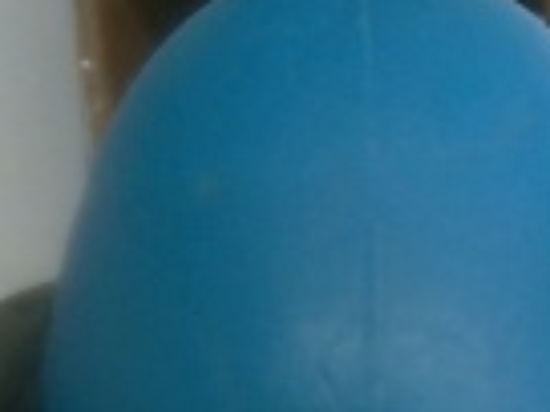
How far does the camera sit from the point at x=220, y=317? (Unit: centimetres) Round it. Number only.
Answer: 7
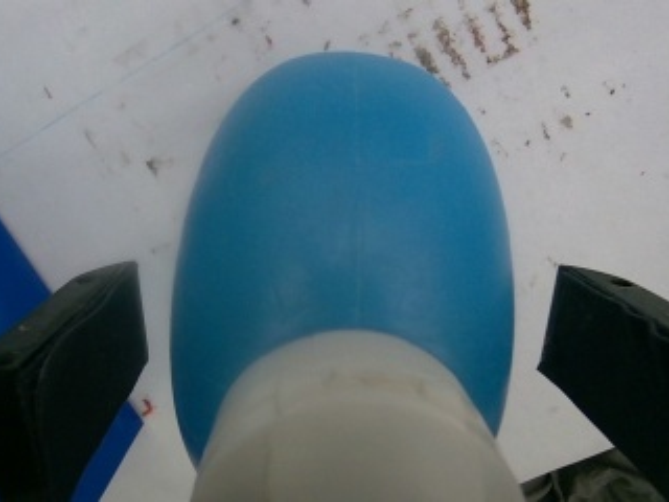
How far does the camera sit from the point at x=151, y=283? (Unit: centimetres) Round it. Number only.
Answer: 23
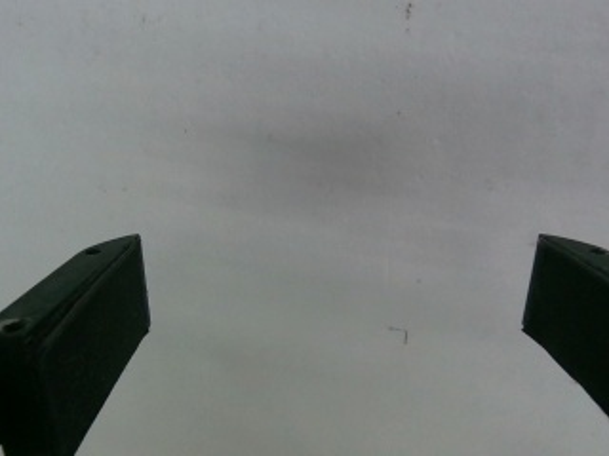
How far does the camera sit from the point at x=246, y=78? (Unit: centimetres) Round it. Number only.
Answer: 13
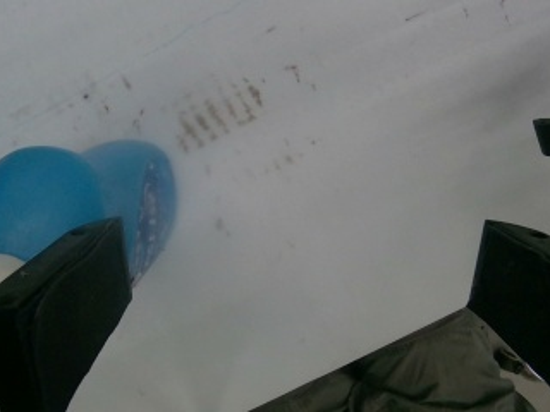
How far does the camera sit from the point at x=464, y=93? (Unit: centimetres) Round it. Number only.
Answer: 29
